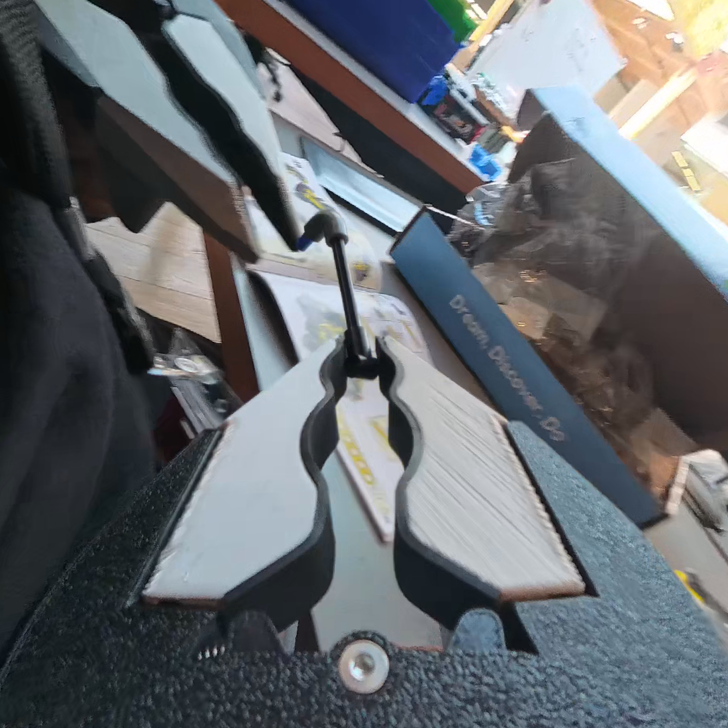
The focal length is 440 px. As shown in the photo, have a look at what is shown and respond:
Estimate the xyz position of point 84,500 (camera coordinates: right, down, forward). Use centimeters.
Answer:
(-6.6, 3.2, 10.2)

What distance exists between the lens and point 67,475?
0.099 m

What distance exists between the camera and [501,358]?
0.370m

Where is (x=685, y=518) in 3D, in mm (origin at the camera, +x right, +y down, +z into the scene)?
(388, 187, 516)

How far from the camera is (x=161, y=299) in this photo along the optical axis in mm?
1200

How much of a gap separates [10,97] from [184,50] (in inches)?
3.15

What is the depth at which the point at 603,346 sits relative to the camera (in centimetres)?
40.9

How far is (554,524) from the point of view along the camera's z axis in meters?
0.073

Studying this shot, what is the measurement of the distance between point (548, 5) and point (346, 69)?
2.809m

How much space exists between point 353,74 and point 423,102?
286 mm

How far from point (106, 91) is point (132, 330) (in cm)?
7.3

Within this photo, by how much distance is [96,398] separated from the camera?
4.44 inches

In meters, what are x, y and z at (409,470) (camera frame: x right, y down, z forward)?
(0.009, 0.021, 0.085)

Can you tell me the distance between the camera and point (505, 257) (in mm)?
410

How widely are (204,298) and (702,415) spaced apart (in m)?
1.234

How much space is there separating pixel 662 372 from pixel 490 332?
0.552 feet

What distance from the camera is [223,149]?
0.581ft

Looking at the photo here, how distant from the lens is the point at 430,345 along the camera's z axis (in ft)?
1.247
